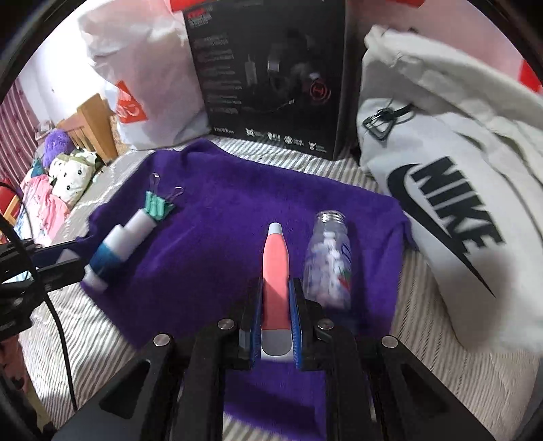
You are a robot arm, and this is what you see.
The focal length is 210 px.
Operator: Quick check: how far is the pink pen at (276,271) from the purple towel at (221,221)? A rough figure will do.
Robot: roughly 11 centimetres
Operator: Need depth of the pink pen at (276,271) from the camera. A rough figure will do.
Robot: roughly 12 centimetres
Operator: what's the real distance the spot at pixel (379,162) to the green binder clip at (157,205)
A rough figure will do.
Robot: roughly 25 centimetres
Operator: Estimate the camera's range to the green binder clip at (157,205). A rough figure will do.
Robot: roughly 22 centimetres
